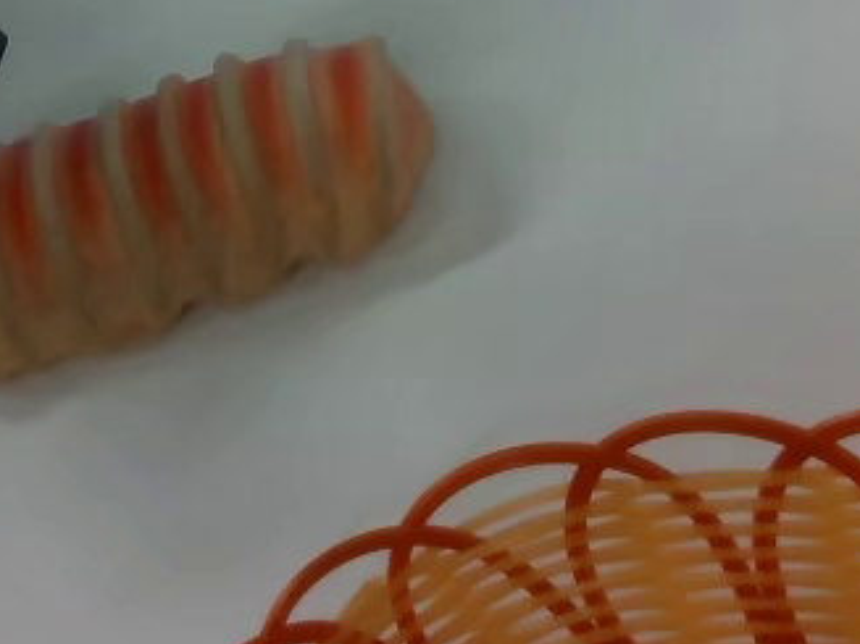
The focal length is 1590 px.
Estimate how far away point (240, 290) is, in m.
0.379
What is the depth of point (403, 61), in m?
0.429
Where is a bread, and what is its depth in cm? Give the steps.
Position in the image: (156, 203)
Opposite edges: (108, 112), (186, 316)
Span in the image = √((186 − 108)² + (316 − 112)²) = 218 px
Actual span ≈ 5.3 cm
Depth = focal length × actual span ÷ span in the image = 1590 × 5.3 ÷ 218 = 38.7 cm
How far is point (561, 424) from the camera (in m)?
0.327
